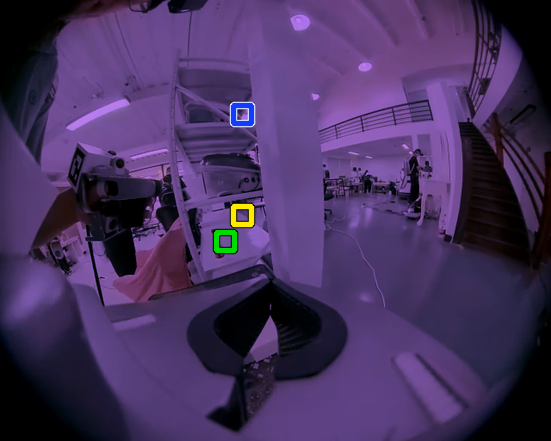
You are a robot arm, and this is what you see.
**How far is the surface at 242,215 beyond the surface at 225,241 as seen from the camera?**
About 81.3 cm further away.

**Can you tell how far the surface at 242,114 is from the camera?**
It's roughly 116.5 cm from the lens.

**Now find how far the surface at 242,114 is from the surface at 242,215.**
Somewhere around 133.9 cm.

